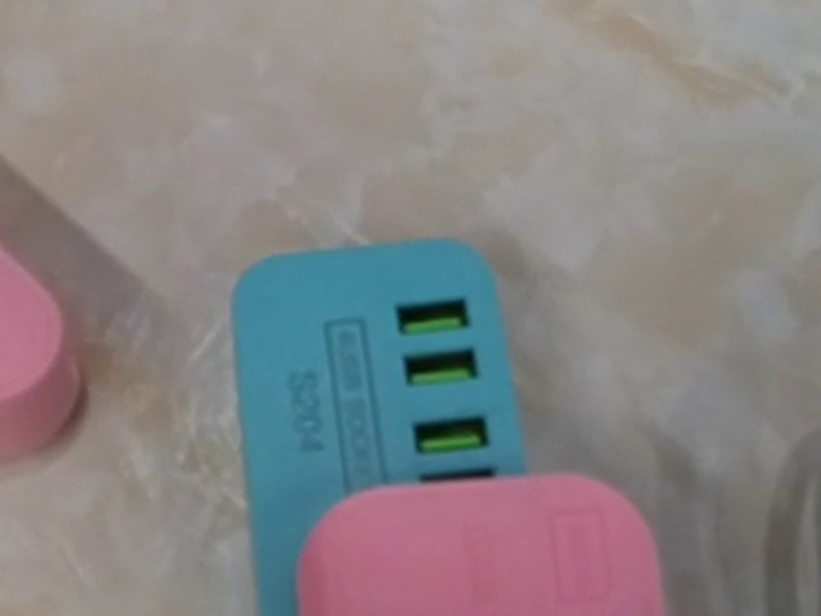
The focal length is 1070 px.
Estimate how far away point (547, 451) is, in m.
0.211
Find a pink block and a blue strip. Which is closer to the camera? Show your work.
Pink block: pixel (474, 612), depth ~ 15.6 cm
Blue strip: pixel (348, 424), depth ~ 18.4 cm
Compare the depths: 15.6 < 18.4
Answer: pink block
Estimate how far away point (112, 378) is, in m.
0.219
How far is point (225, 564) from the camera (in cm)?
20.5
